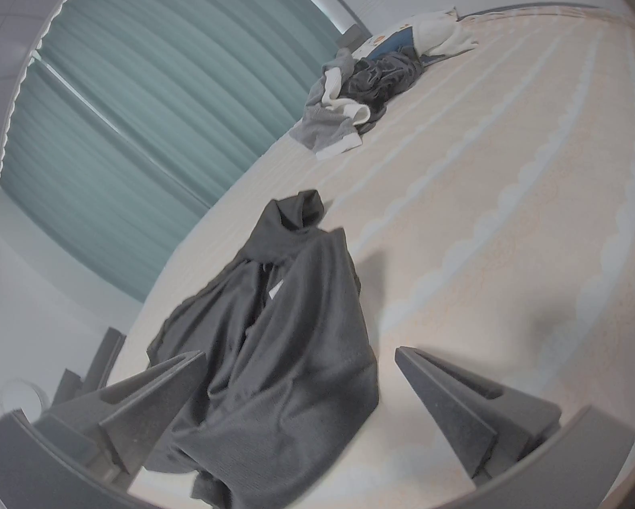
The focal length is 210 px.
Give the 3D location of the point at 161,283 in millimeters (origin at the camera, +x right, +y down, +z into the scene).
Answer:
(-772, 149, 862)

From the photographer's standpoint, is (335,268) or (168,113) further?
(168,113)

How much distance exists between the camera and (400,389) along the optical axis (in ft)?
0.317

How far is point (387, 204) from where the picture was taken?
0.623ft

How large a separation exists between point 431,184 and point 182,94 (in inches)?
68.33

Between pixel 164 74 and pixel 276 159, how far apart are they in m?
1.305

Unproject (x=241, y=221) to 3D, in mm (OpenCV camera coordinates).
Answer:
(-187, -81, 485)

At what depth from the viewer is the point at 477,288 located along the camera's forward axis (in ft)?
0.333

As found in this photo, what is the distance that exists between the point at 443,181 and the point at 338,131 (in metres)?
0.232

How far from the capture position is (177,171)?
135.8cm

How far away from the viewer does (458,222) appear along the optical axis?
13.2 centimetres

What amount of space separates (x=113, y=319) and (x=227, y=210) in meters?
2.279

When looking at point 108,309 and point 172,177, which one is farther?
point 108,309

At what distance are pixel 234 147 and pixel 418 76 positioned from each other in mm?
1413

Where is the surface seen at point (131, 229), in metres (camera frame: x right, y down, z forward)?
(-1.745, -0.235, 1.492)

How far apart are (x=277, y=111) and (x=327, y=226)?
1.504 m

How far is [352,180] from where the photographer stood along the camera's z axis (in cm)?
25.9

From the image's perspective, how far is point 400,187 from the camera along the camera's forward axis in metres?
0.192

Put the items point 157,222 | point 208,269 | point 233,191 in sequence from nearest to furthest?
point 208,269
point 233,191
point 157,222

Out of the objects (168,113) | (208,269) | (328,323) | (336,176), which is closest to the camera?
(328,323)

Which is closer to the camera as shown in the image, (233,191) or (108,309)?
(233,191)

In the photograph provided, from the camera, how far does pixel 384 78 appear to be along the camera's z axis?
311mm

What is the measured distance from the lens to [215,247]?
504mm
